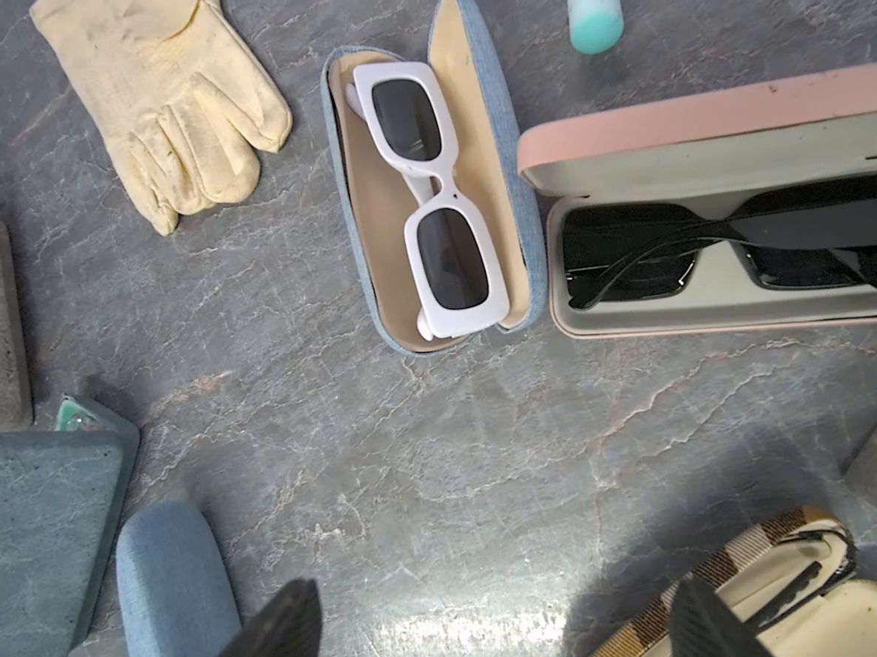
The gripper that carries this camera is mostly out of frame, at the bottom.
<question>Is the gripper pointing at the pink case at (771, 131) tightly enough, meaning within 5 cm? Return a boolean.</question>
<answer>false</answer>
<question>side-to-side offset of the beige case at (865, 651) from fingertips</question>
<answer>right by 15.9 cm</answer>
<question>from the fingertips, is the blue fabric case at (483, 50) under 10 cm away
Return a boolean.</question>
<answer>false</answer>
<question>Along the approach direction, how far is the beige case at (865, 651) past the fingertips?</question>
<answer>7.1 cm</answer>
<question>How far do you have to raise or lower the gripper, in its own frame, to point straight at the beige case at (865, 651)?</question>
<answer>down by 12.1 cm</answer>
<question>how far forward must the claw go to be level with the pink case at (771, 131)</question>
<answer>11.7 cm</answer>
